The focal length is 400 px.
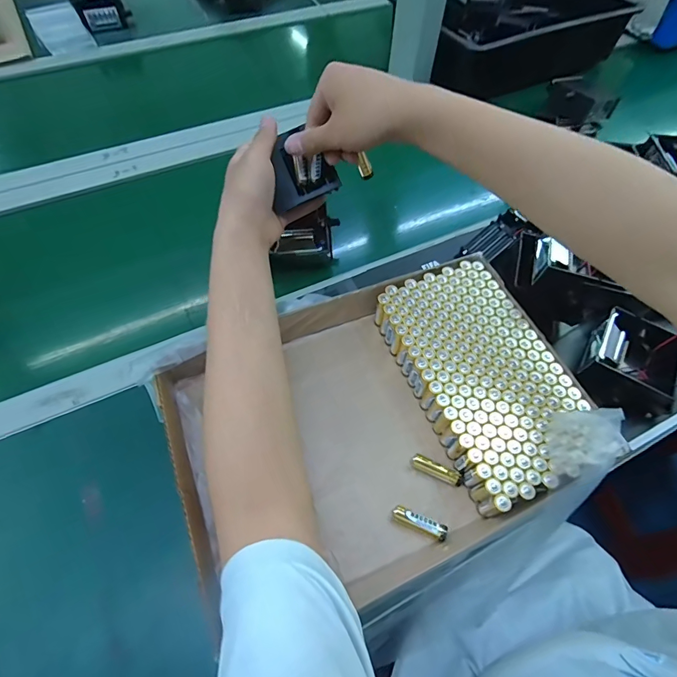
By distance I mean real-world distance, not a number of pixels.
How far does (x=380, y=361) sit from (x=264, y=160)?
0.239 meters

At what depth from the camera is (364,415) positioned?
413 millimetres

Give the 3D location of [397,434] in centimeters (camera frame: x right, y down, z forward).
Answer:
(5.9, 9.7, 40.5)

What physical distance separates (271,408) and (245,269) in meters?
0.128

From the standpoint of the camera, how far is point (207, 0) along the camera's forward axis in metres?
0.936

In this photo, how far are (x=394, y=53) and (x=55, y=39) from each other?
0.691 m

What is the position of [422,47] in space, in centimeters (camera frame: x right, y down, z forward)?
(13.7, -47.8, 65.4)

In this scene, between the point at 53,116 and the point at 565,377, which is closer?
the point at 565,377

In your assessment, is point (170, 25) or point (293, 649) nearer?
point (293, 649)

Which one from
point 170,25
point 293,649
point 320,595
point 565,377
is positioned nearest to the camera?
point 293,649

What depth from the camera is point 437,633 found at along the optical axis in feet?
1.272

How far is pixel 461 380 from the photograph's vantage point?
0.388 m

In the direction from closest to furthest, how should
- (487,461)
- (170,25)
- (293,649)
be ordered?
(293,649) → (487,461) → (170,25)

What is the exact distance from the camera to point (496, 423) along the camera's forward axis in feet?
1.211

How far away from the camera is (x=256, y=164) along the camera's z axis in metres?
0.383

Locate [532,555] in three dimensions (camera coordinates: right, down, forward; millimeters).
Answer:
(197, 220, 405)

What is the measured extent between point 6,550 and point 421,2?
38.51 inches

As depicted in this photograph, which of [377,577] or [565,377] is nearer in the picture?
[377,577]

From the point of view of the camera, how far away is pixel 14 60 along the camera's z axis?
766 millimetres

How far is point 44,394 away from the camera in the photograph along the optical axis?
417 mm

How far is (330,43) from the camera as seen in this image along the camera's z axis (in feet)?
4.932

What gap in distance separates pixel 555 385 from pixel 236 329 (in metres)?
0.308

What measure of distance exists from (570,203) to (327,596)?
333mm
